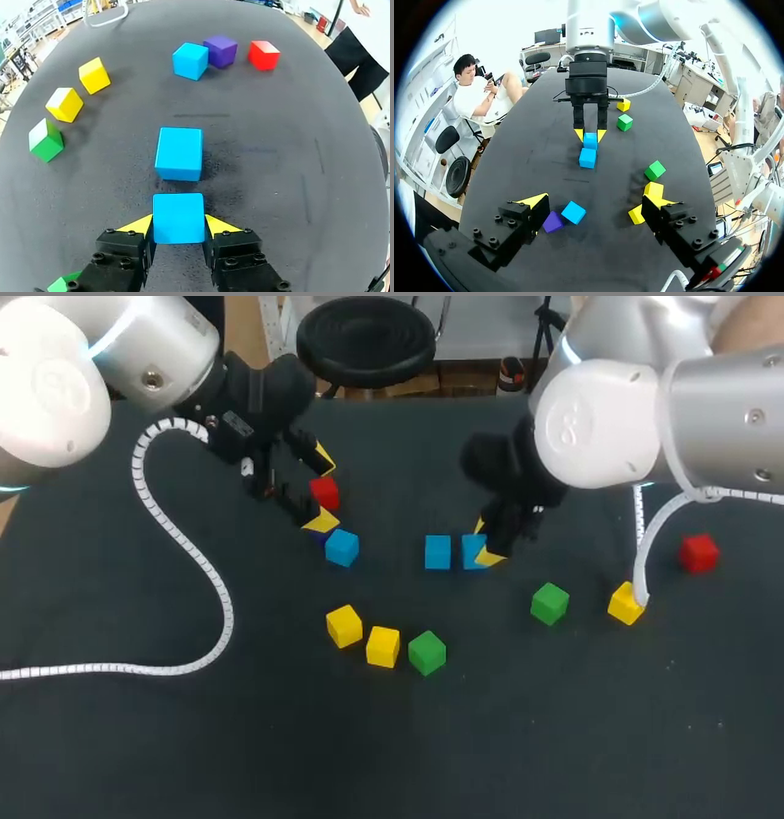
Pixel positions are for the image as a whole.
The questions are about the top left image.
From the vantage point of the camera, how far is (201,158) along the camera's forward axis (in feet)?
0.350

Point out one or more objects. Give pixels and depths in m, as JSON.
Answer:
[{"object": "blue cube", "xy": [178, 212], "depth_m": 0.091}]

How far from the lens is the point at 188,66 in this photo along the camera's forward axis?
0.167m

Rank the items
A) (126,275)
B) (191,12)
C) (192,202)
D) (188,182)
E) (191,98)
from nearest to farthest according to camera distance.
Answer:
1. (126,275)
2. (192,202)
3. (188,182)
4. (191,98)
5. (191,12)

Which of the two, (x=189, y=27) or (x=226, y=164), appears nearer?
(x=226, y=164)

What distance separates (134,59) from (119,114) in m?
0.102

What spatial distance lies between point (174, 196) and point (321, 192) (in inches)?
5.51

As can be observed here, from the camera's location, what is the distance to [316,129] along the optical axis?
15.6 centimetres

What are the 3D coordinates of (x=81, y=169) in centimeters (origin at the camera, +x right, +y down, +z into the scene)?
(-10.7, 2.0, 13.0)

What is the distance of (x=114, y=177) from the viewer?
0.422ft

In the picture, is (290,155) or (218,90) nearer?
(290,155)

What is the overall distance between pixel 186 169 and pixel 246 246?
59 millimetres

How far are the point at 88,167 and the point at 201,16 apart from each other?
35.4 cm

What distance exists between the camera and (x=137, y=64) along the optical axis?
0.641 feet

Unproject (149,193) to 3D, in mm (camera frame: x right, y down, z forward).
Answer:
(-35, 37, 124)

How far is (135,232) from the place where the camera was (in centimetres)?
7.2

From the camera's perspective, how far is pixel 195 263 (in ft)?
0.330

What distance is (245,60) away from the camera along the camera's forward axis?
0.203 metres
